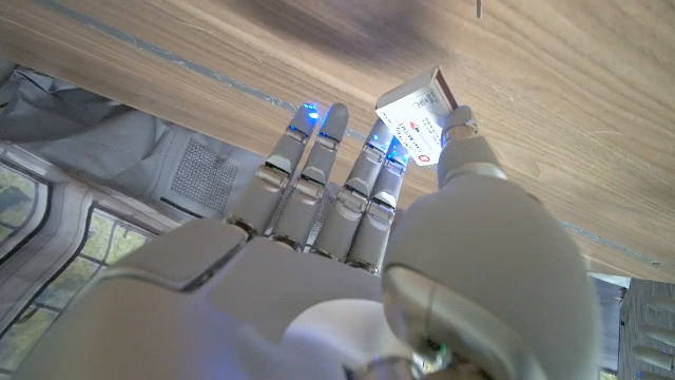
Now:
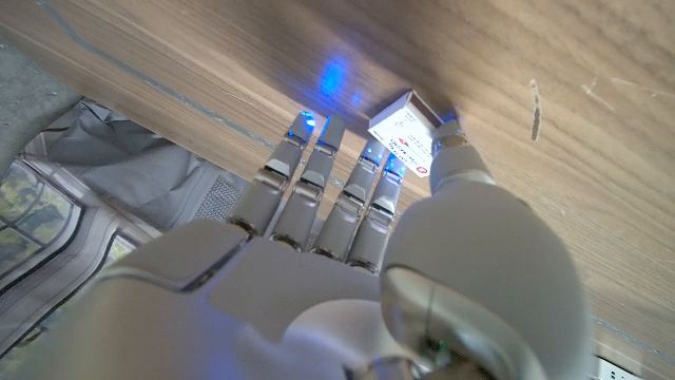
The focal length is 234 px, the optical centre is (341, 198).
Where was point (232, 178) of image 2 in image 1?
[206, 140]
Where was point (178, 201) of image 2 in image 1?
[152, 169]
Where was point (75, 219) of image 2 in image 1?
[43, 197]
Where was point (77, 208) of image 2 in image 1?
[43, 186]
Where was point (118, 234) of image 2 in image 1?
[95, 207]
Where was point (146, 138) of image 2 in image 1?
[102, 107]
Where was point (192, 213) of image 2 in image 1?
[169, 180]
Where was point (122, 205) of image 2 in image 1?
[93, 178]
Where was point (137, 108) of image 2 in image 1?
[85, 67]
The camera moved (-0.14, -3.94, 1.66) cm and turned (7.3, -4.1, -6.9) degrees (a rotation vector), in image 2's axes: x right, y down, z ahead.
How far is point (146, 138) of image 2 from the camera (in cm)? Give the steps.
In image 1: (102, 107)
Lens distortion: small, but non-square pixels can throw off triangulation
Estimated depth ≈ 49.2 cm
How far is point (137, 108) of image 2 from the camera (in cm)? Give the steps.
In image 1: (85, 67)
Lens distortion: small, but non-square pixels can throw off triangulation
Estimated depth ≈ 37.3 cm
